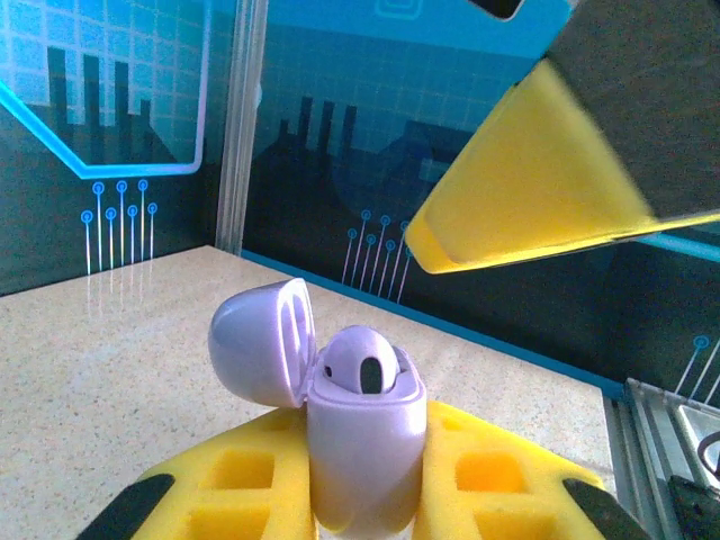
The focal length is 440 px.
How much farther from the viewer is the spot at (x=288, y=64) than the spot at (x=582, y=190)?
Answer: Compared with the spot at (x=582, y=190), the spot at (x=288, y=64) is farther from the lens by 68 centimeters.
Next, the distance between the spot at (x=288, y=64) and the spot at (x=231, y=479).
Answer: Measured in 3D, the distance from the spot at (x=288, y=64) to the spot at (x=231, y=479) is 79 centimeters.
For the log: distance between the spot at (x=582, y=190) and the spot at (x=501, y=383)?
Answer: Going straight from the spot at (x=582, y=190) to the spot at (x=501, y=383) covers 53 centimeters.
